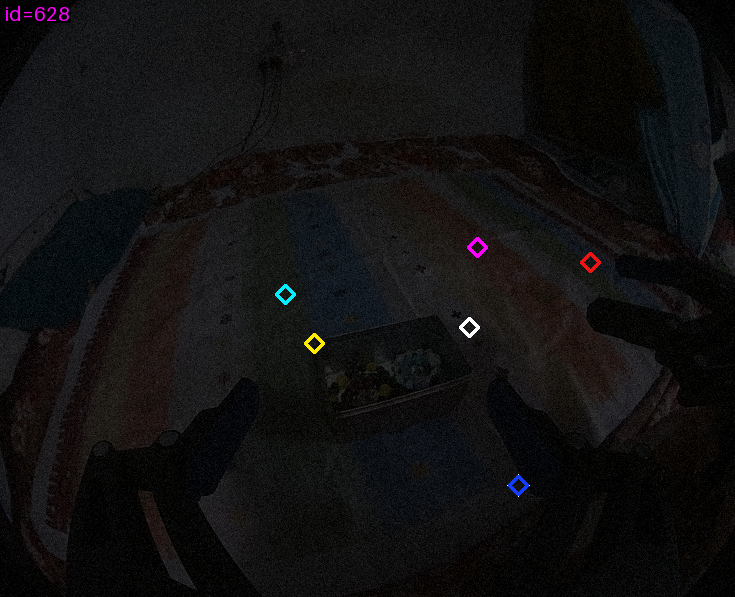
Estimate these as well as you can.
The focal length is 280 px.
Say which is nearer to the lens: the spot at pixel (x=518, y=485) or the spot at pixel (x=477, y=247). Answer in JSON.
{"value": "spot at pixel (x=518, y=485)"}
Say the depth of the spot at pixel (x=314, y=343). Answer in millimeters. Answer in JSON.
{"value_mm": 369}
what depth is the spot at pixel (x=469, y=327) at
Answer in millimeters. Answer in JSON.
{"value_mm": 377}
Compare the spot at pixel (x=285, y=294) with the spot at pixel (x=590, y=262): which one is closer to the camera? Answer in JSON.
{"value": "spot at pixel (x=285, y=294)"}
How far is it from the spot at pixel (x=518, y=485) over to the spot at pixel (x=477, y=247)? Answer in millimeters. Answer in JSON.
{"value_mm": 444}
